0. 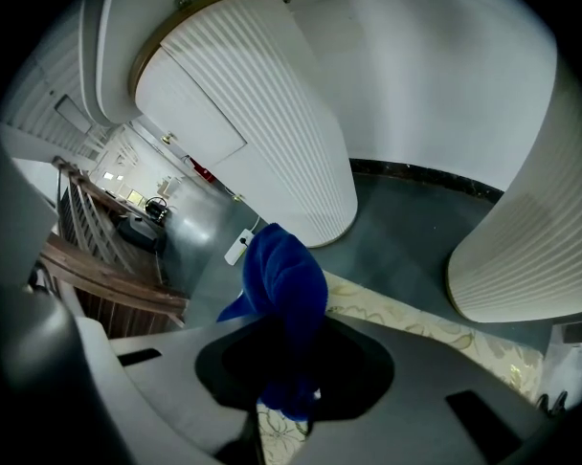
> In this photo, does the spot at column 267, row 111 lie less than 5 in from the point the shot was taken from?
No.
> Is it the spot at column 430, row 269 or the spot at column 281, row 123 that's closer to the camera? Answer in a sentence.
Between the spot at column 430, row 269 and the spot at column 281, row 123, the one that comes first in depth is the spot at column 281, row 123.
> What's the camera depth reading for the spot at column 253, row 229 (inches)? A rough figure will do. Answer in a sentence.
The spot at column 253, row 229 appears at a camera distance of 35 in.
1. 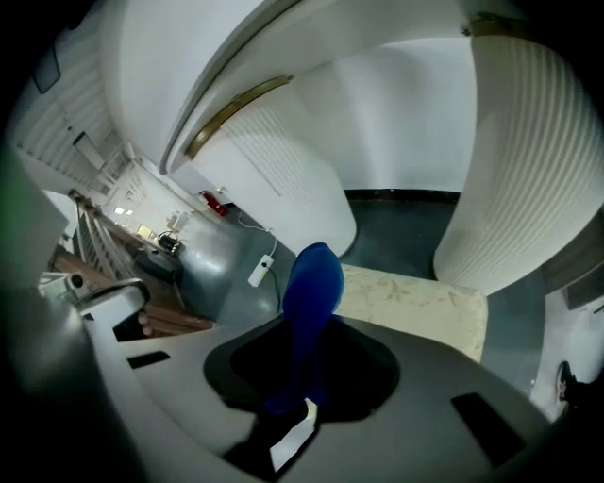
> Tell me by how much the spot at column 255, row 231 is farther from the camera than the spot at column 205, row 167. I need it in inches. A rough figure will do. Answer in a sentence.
Taking the spot at column 205, row 167 as the reference, the spot at column 255, row 231 is farther away by 38 in.
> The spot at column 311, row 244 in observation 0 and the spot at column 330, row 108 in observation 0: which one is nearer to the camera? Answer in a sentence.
Of the spot at column 330, row 108 in observation 0 and the spot at column 311, row 244 in observation 0, the one nearer the lens is the spot at column 330, row 108 in observation 0.
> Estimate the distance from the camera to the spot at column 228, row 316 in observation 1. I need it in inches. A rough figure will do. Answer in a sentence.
Looking through the camera, the spot at column 228, row 316 in observation 1 is about 36 in away.
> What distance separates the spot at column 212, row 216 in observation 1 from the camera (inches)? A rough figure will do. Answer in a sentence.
The spot at column 212, row 216 in observation 1 lies at roughly 84 in from the camera.
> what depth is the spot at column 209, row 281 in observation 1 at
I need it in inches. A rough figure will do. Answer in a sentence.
The estimated depth of the spot at column 209, row 281 in observation 1 from the camera is 49 in.
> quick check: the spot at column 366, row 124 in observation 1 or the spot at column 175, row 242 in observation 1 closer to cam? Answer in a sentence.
Comparing the spot at column 366, row 124 in observation 1 and the spot at column 175, row 242 in observation 1, the smaller distance from the camera belongs to the spot at column 366, row 124 in observation 1.
